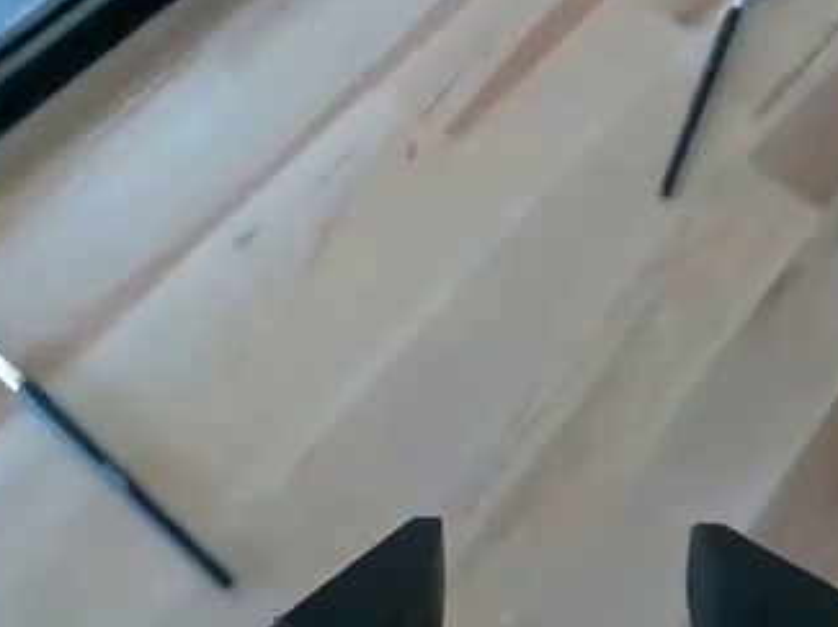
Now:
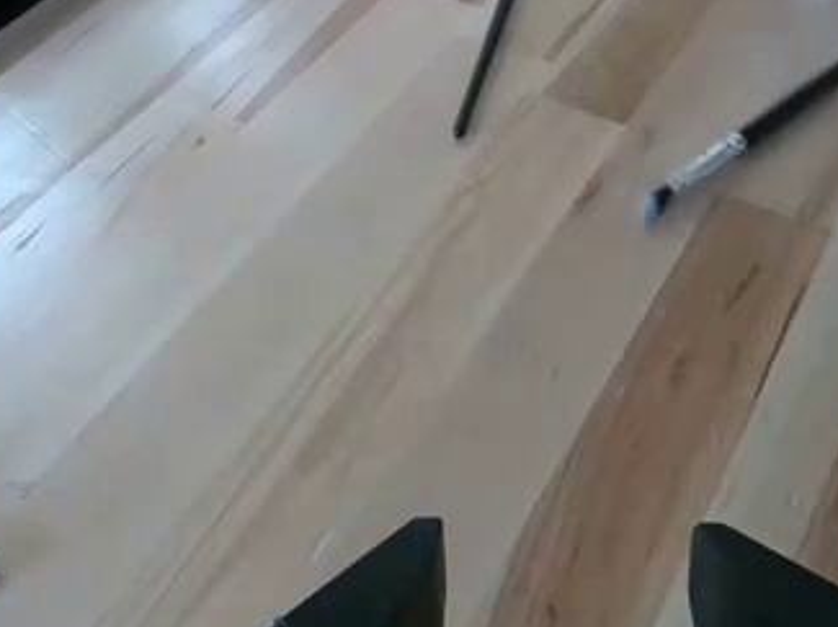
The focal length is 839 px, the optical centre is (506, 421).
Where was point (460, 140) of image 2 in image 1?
[664, 200]
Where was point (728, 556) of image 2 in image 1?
on the gripper
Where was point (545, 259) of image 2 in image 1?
[732, 351]
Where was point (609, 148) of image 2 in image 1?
[804, 238]
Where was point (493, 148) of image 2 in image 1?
[695, 215]
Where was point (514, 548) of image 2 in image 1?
out of view
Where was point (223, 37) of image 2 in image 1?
[439, 24]
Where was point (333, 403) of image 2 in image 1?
[529, 469]
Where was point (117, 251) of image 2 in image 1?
[334, 266]
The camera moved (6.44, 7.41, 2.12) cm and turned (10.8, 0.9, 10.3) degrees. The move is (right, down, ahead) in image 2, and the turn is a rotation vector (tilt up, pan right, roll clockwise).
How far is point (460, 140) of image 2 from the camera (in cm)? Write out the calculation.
Match in image 1: (664, 200)
Lens distortion: small
Corrected for the turn = (664, 200) rotated by (-10.8, -0.9, -10.3) degrees = (619, 340)
Shift in y = 340 - 140 = 200 px
Pixels from centre = 340 - 421 = -81 px
Depth = (focal length * move down - pixels from centre * move ahead) / shift = (839 * 7.41 - (-81) * 2.12) / 200 = (6216.99 - (-171.72)) / 200 = 6388.71 / 200 = 31.9 cm
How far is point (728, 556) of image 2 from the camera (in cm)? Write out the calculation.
Match in image 1: it moves with the camera, so can't triangulate
Estimated depth: about 9.5 cm
